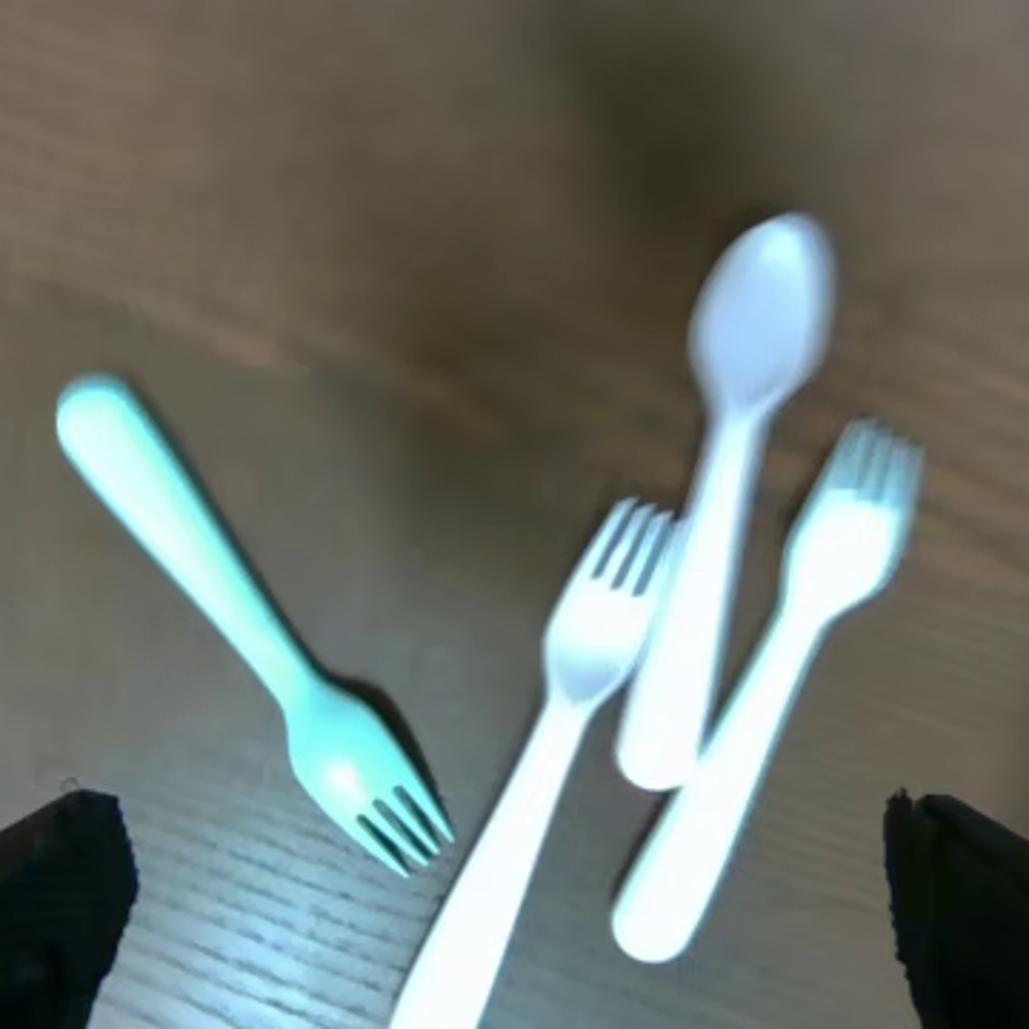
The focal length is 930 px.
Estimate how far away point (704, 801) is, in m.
0.25
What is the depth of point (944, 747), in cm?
26.0
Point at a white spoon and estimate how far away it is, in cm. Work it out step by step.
Location: (767, 290)
Endpoints: (678, 785), (778, 219)
Span in the image = sqrt((778 - 678)^2 + (785 - 219)^2) = 575 px
True span ≈ 15.7 cm
Depth = focal length * true span / span in the image = 930 * 15.7 / 575 = 25.4 cm
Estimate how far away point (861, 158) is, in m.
0.27
